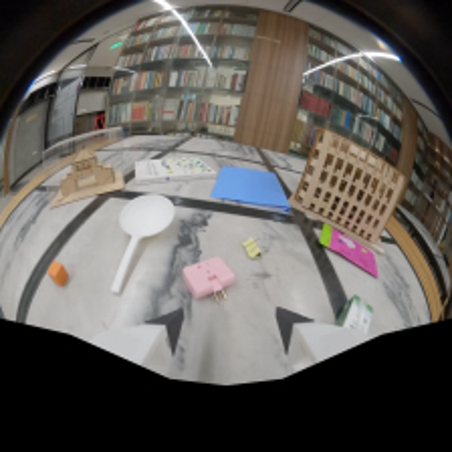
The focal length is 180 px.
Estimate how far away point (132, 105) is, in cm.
169.7
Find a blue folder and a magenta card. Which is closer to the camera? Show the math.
Blue folder: at (251, 188), depth: about 56.6 cm
Magenta card: at (350, 249), depth: about 38.5 cm
Comparison: 38.5 < 56.6
Closer to the camera: magenta card
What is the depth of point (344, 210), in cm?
47.4
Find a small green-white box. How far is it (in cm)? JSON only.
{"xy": [356, 311], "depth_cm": 18.9}
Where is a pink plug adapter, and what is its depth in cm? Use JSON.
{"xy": [208, 275], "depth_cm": 24.3}
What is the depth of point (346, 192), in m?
0.427
